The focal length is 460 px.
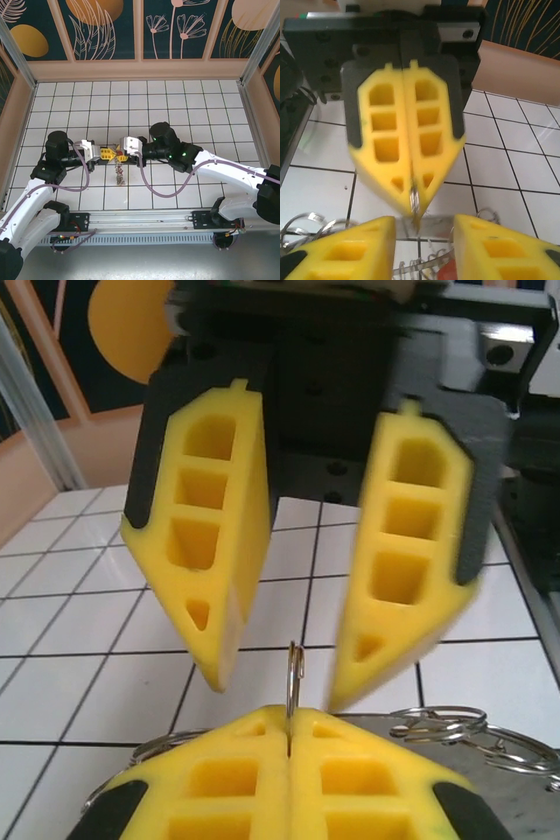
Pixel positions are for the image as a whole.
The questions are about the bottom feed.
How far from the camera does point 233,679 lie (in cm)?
40.6

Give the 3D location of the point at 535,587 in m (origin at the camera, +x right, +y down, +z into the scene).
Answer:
(0.235, 0.025, 0.418)

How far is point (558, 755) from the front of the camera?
288mm

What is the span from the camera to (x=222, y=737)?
0.078m

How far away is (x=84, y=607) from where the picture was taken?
21.23 inches

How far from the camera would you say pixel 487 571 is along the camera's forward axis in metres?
0.448

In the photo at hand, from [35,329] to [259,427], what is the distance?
838 millimetres

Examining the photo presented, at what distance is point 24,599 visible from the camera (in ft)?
1.905

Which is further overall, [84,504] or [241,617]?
[84,504]

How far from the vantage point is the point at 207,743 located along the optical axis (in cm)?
7.6

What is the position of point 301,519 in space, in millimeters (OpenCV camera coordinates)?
(28, -53, 598)

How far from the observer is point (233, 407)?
0.104 meters

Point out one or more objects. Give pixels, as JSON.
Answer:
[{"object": "keyring", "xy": [294, 667]}]

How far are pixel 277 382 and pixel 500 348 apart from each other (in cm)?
5.8

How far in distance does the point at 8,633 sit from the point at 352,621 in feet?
1.801

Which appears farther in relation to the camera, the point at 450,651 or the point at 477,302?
the point at 450,651

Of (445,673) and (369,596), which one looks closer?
(369,596)

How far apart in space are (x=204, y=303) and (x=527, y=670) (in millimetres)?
351
